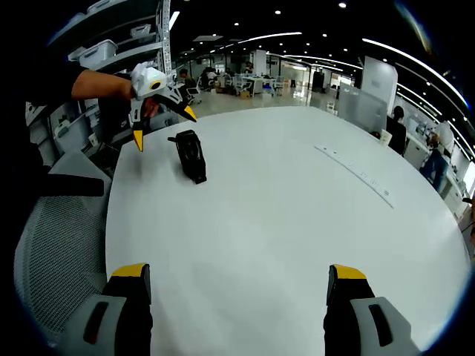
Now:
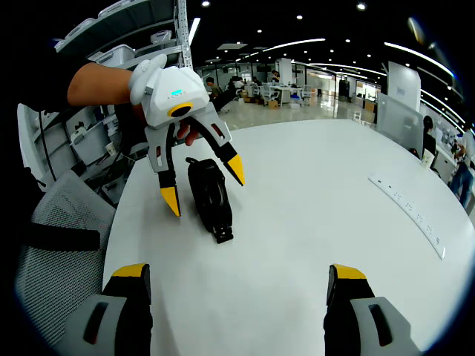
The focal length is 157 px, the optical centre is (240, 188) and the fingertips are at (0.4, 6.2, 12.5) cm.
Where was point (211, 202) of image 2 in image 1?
[193, 154]
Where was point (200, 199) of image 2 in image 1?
[186, 155]
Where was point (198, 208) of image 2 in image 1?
[182, 163]
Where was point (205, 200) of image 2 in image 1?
[188, 153]
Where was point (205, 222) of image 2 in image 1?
[186, 173]
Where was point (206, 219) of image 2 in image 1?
[189, 169]
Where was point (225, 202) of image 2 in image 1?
[201, 157]
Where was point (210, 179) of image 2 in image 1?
[193, 140]
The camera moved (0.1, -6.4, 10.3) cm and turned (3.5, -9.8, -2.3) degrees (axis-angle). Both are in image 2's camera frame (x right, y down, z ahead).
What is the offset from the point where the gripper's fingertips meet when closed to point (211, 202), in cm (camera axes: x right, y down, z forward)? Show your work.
Same point in image 1: (193, 154)
Lens distortion: small
With the camera's turn undone = (193, 154) rotated by (-3.5, 9.8, 2.3) degrees = (223, 164)
Disparity in y = 164 - 202 = -38 px
Pixels from centre = 164 - 188 = -24 px
Depth = (focal length × move down - pixels from centre × move ahead) / disparity = (157 × (-6.4) - (-24) × 10.3) / (-38) = (-1004.8 - (-247.2)) / (-38) = -757.6 / (-38) = 19.9 cm
Right of the camera = (x - centre x) × depth / focal length = (211 - 240) × 19.9 / 157 = -3.7 cm
Down from the camera = (y - centre y) × depth / focal length = (202 - 188) × 19.9 / 157 = 1.8 cm
Offset = (right, down, depth) - fingertips = (-3.7, 1.8, 19.9) - (0.4, 6.2, 12.5) = (-4.1, -4.4, 7.4) cm
Between the fingers? no
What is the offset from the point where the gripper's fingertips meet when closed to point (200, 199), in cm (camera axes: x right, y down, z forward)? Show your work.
Same point in image 1: (186, 155)
Lens distortion: too large to triangulate
Depth ≈ 20.4 cm
Right of the camera = (x - centre x) × depth / focal length = (200 - 240) × 20.4 / 157 = -5.2 cm
Down from the camera = (y - centre y) × depth / focal length = (199 - 188) × 20.4 / 157 = 1.4 cm
Offset = (right, down, depth) - fingertips = (-5.2, 1.4, 20.4) - (0.4, 6.2, 12.5) = (-5.6, -4.8, 7.9) cm
Between the fingers? no
